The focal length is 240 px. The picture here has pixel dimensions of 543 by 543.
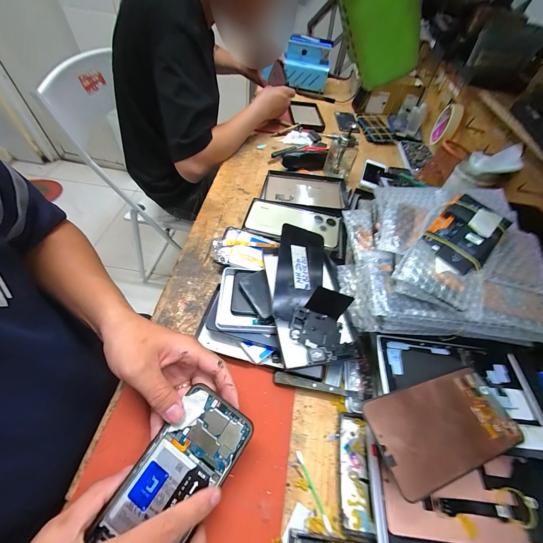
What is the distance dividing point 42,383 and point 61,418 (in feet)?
0.188

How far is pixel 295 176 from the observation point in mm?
543

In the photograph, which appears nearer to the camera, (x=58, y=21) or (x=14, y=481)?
(x=14, y=481)

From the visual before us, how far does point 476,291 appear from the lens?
243 millimetres

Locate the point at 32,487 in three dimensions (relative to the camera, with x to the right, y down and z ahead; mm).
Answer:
(-236, 214, 241)

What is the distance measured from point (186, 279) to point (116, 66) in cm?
53.6

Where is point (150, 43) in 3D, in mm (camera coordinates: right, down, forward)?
(-226, -427, 457)

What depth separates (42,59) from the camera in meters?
1.118

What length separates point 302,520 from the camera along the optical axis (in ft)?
0.804

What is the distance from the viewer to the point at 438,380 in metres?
0.257

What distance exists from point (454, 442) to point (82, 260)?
0.450 meters

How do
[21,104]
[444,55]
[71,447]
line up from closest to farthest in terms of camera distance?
[71,447] → [444,55] → [21,104]

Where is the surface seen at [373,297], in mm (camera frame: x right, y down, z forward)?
(108, 28, 259)

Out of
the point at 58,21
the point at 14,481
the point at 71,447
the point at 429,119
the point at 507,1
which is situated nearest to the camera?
the point at 14,481

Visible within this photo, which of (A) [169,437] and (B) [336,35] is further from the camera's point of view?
(B) [336,35]

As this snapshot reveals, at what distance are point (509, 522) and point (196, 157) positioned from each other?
2.262 feet

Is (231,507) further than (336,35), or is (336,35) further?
(336,35)

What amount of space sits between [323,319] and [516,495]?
0.787 ft

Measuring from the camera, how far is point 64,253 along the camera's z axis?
1.012 ft

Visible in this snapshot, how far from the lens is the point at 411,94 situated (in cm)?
76.8

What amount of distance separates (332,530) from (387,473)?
0.081 meters

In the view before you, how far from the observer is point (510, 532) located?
0.217m

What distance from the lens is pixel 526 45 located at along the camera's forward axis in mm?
397
